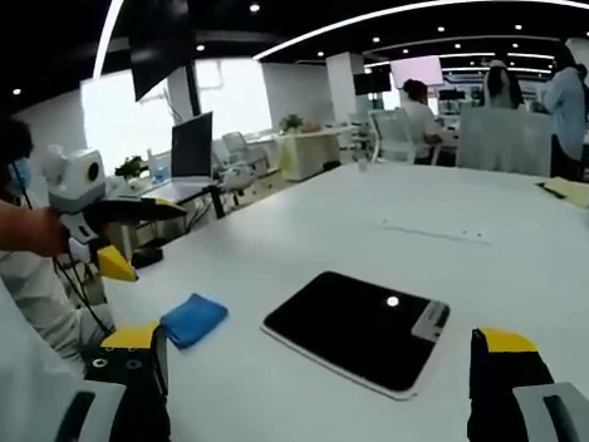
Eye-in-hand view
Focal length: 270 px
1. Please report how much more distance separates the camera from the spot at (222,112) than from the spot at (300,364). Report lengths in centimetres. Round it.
434 centimeters
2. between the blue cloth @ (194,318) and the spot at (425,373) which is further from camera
the blue cloth @ (194,318)
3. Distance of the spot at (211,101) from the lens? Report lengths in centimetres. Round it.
445 centimeters
